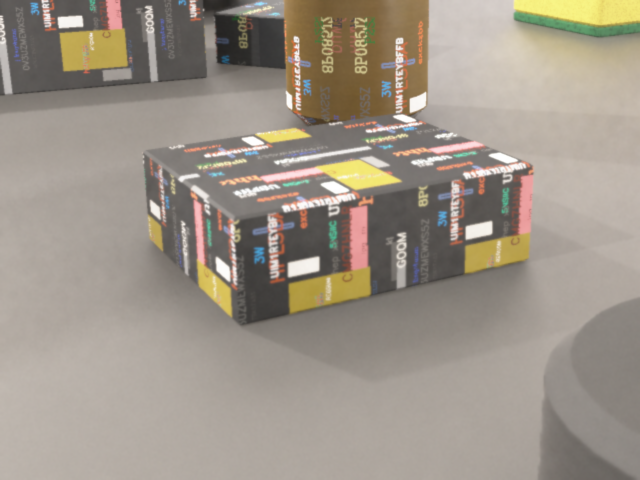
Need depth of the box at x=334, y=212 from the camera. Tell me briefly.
Depth: 269 millimetres.

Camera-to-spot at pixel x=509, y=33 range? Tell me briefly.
The spot at pixel x=509, y=33 sits about 669 millimetres away.

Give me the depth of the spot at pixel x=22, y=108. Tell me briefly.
The depth is 500 millimetres.

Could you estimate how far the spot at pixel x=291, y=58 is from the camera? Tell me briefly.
It's 449 millimetres away.

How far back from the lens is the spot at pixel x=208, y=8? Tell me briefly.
It's about 781 millimetres away.

